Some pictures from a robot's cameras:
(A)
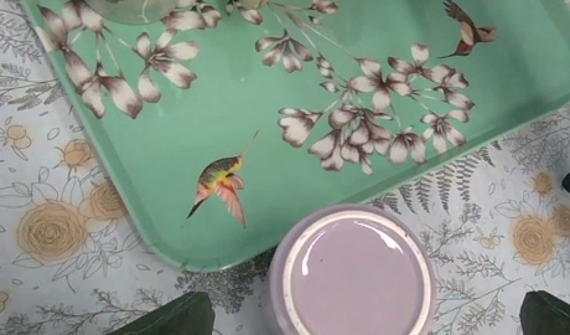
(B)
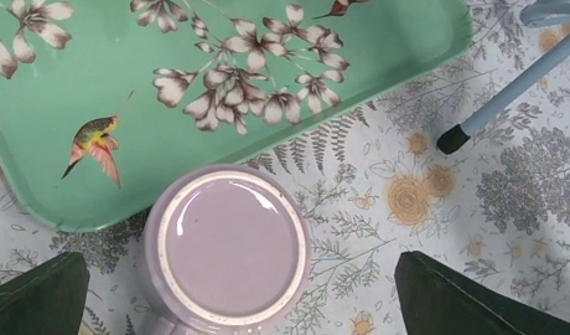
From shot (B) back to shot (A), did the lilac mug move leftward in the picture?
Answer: no
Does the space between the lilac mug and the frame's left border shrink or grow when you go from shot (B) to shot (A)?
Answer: grow
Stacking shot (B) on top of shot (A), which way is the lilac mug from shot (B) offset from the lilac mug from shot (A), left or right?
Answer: left
